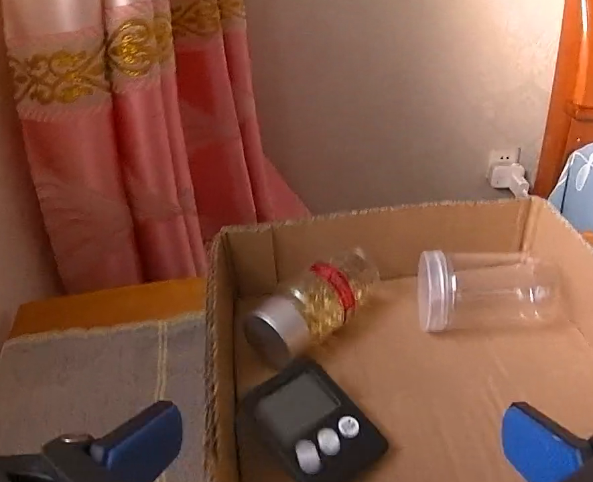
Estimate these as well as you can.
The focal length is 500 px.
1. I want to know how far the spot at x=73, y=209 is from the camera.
Roughly 46.3 cm.
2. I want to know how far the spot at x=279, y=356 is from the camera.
Roughly 29.8 cm.
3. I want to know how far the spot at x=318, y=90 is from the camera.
Roughly 101.5 cm.
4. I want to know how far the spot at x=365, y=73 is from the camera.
Roughly 101.0 cm.
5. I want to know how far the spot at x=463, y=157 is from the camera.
Roughly 114.9 cm.
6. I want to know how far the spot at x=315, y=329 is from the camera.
Roughly 30.0 cm.
